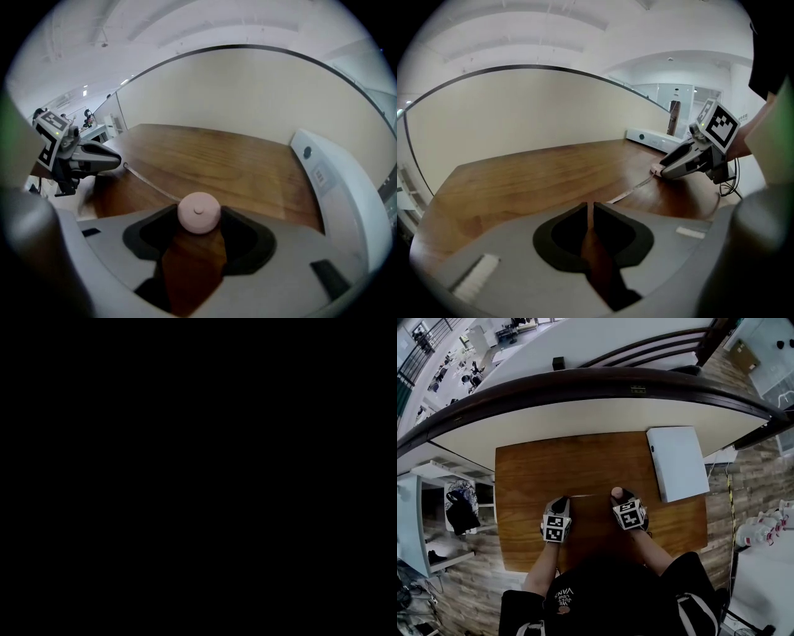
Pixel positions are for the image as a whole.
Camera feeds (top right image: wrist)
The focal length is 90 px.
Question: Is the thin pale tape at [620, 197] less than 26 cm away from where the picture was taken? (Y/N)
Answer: Y

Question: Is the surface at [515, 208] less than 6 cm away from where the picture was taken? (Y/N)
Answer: N

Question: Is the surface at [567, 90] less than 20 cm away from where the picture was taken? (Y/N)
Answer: N

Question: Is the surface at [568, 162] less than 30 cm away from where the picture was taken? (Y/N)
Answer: Y

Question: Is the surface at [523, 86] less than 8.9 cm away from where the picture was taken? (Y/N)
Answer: N

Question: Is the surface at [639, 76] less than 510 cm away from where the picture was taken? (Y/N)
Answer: Y

